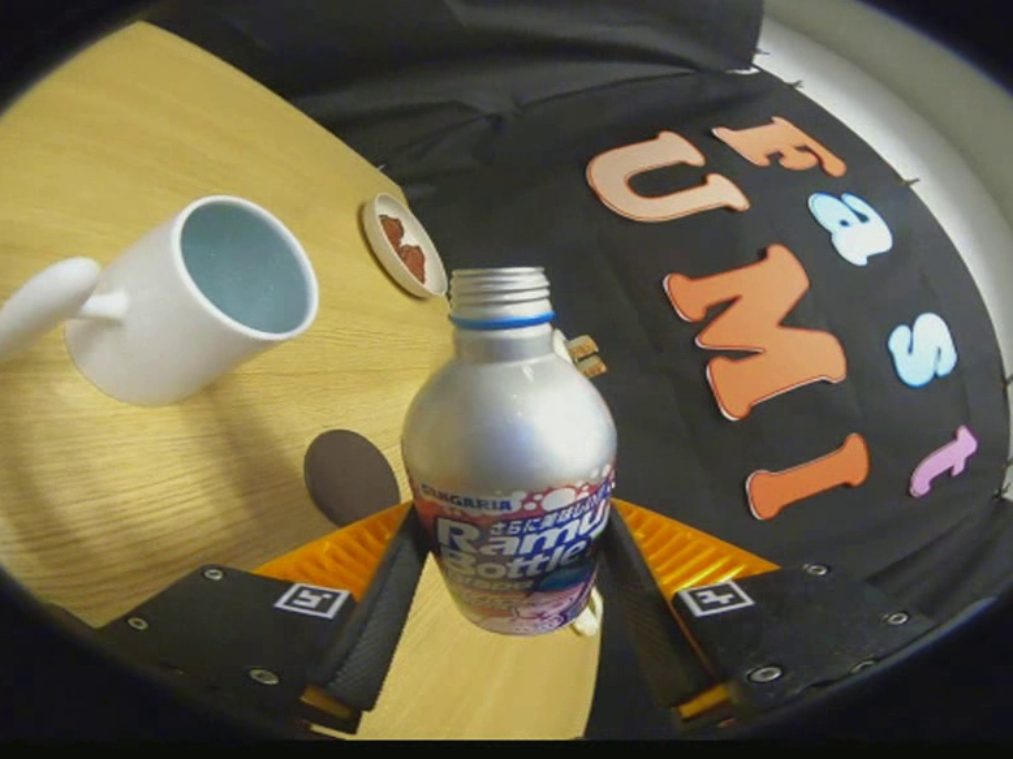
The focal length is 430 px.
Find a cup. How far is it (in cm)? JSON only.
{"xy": [182, 305], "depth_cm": 10.1}
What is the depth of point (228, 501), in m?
0.172
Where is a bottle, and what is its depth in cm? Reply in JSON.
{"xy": [507, 441], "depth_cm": 10.2}
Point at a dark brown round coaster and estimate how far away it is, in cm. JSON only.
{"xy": [350, 477], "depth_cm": 28.5}
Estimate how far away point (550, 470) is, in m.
0.103
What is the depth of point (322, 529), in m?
0.229
